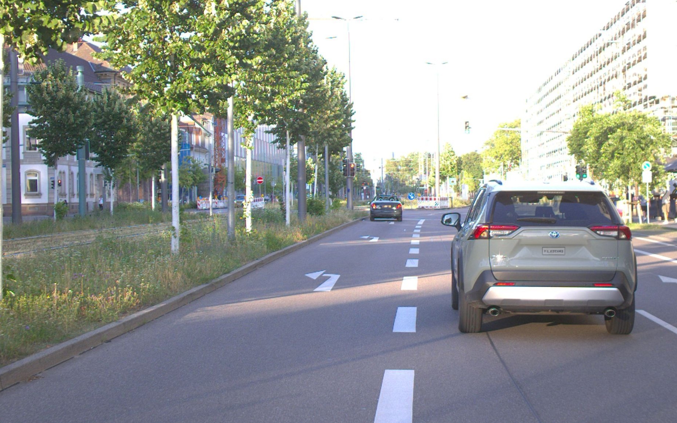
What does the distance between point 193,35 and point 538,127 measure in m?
57.1

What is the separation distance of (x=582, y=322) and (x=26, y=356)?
5324 mm

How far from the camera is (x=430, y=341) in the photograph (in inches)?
504

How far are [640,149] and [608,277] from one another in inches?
1773

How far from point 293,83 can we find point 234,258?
11.0m

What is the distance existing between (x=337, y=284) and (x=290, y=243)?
997 centimetres

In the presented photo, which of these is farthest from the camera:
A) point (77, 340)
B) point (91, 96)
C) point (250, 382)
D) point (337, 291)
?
point (91, 96)

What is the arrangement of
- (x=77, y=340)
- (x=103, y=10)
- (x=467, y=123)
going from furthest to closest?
(x=467, y=123) → (x=103, y=10) → (x=77, y=340)

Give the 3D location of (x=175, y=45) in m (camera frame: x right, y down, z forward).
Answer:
(-2.98, -3.01, 22.95)

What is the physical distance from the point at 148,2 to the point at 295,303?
7.83 m

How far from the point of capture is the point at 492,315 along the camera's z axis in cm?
1258

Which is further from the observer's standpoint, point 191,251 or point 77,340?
point 191,251

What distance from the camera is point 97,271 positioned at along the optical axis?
18.1 meters

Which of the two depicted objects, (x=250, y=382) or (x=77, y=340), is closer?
(x=250, y=382)

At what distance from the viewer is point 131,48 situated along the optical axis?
73.1ft

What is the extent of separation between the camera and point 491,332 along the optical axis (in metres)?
12.8

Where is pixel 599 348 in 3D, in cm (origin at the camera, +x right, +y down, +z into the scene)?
(257, 133, 1235)

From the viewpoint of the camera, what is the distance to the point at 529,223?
12.1 metres

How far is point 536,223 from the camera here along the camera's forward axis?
478 inches

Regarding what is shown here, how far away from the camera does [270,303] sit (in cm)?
1697

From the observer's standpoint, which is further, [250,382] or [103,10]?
[103,10]

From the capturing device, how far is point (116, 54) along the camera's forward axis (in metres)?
23.1

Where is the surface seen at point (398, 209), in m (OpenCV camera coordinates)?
(3.15, -0.12, 65.52)
